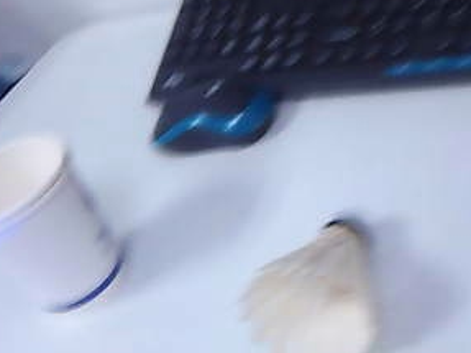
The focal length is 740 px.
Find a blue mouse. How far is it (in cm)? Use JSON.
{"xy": [220, 114], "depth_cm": 50.5}
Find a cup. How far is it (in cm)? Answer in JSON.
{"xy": [18, 207], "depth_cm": 37.7}
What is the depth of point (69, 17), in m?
0.810
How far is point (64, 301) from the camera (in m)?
0.424
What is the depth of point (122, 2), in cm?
77.5
